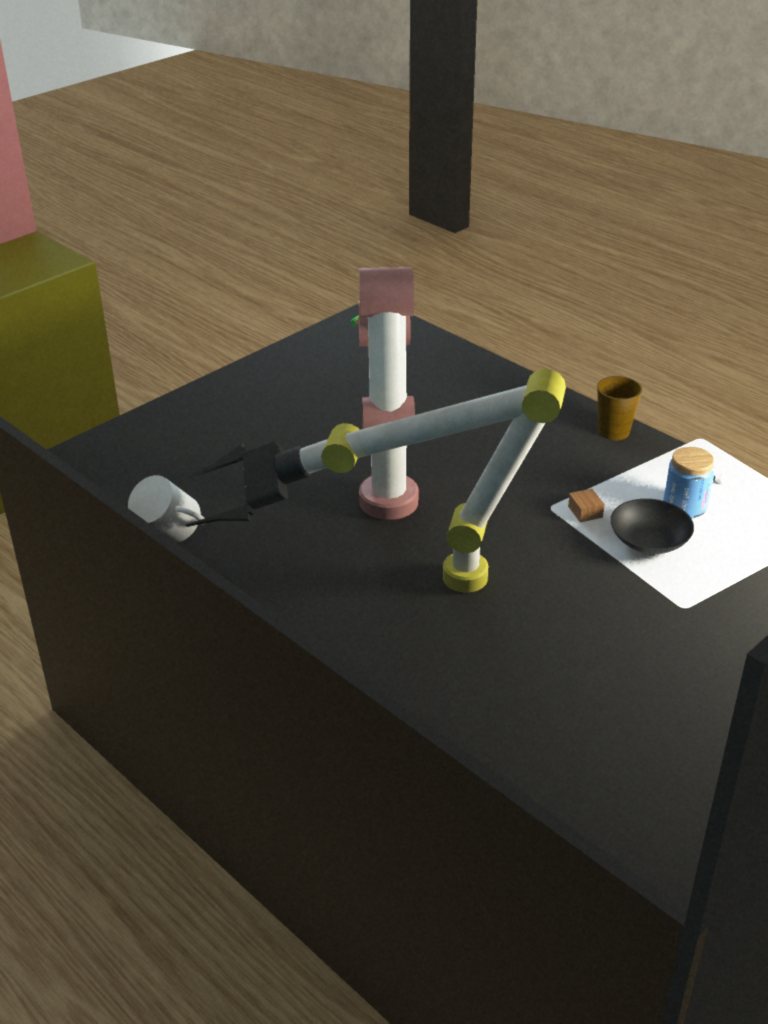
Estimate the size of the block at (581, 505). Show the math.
True size ≈ 5.9 cm
Opposite edges: (570, 508), (602, 502)
Size in pixels = √((602 − 570)² + (508 − 502)²) = 33 px
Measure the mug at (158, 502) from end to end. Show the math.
True size ≈ 12.6 cm
Opposite edges: (136, 485), (194, 529)
Size in pixels = √((194 − 136)² + (529 − 485)²) = 73 px
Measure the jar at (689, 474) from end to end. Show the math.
True size ≈ 11.2 cm
Opposite edges: (683, 509), (695, 447)
Size in pixels = √((695 − 683)² + (509 − 447)²) = 63 px
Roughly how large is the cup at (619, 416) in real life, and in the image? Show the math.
True size ≈ 12.5 cm
Opposite edges: (619, 376), (619, 439)
Size in pixels = 439 − 376 = 63 px
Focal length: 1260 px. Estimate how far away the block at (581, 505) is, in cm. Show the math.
Distance = focal length × true size ÷ size in pixels = 1260 × 5.9 ÷ 33 = 225.3 cm
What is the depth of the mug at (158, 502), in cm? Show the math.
Distance = focal length × true size ÷ size in pixels = 1260 × 12.6 ÷ 73 = 217.5 cm
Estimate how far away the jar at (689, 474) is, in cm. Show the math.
Distance = focal length × true size ÷ size in pixels = 1260 × 11.2 ÷ 63 = 224.0 cm
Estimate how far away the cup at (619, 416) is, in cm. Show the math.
Distance = focal length × true size ÷ size in pixels = 1260 × 12.5 ÷ 63 = 250.0 cm
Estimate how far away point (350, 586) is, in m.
2.13
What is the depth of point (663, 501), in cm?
225.2
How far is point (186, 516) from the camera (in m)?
2.18
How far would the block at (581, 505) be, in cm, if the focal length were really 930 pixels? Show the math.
Distance = focal length × true size ÷ size in pixels = 930 × 5.9 ÷ 33 = 166.3 cm
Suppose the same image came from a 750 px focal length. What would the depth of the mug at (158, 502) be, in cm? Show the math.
Distance = focal length × true size ÷ size in pixels = 750 × 12.6 ÷ 73 = 129.5 cm
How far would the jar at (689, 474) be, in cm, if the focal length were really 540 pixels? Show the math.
Distance = focal length × true size ÷ size in pixels = 540 × 11.2 ÷ 63 = 96.0 cm
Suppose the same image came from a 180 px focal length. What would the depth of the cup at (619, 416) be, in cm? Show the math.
Distance = focal length × true size ÷ size in pixels = 180 × 12.5 ÷ 63 = 35.7 cm
